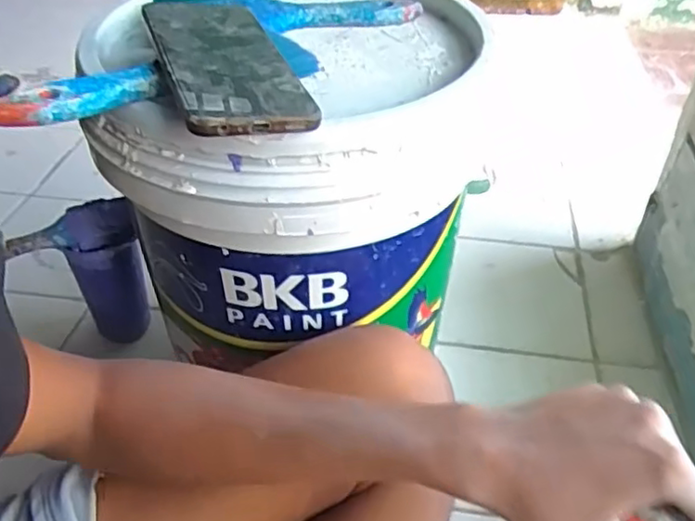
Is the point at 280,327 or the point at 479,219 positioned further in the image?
the point at 479,219

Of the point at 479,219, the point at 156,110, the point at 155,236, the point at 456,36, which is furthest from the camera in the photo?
the point at 479,219

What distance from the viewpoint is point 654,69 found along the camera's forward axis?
1.351 metres

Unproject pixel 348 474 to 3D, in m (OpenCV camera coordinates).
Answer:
(0.000, 0.118, 0.355)

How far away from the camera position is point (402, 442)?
0.329 metres

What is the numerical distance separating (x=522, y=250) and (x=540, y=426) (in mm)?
576

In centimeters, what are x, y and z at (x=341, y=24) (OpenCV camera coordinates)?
(-0.4, -18.6, 50.3)

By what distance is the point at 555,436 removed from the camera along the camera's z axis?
30.9 cm

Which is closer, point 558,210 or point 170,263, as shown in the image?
point 170,263

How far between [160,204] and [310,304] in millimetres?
125

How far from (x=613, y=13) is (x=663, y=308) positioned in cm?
102.9

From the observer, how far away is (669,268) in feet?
2.379

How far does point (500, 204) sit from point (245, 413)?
1.953 ft

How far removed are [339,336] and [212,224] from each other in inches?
4.81

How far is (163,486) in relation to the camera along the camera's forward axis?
0.394 meters

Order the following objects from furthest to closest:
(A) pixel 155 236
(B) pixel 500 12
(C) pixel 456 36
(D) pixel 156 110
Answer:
(B) pixel 500 12, (C) pixel 456 36, (A) pixel 155 236, (D) pixel 156 110

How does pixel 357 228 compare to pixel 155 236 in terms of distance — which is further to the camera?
pixel 155 236

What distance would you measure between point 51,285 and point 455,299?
52.0 cm

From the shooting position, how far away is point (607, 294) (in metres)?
0.804

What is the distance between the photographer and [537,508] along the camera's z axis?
305mm

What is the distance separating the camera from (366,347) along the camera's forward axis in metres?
0.436

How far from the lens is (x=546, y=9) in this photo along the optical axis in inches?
59.16

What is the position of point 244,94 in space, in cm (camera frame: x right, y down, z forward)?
(-5.7, -9.2, 35.3)
